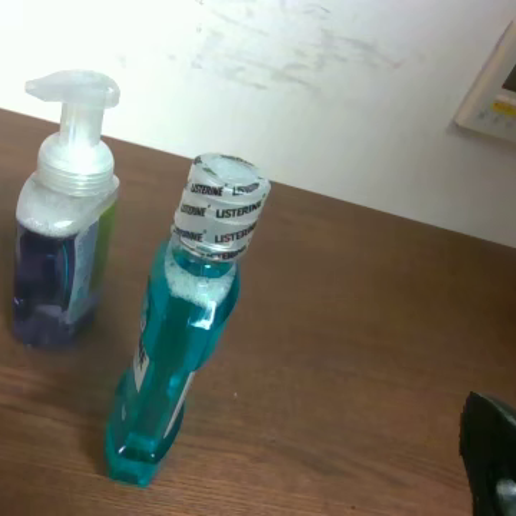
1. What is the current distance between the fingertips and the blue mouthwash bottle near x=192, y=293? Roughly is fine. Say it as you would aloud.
Nine centimetres.
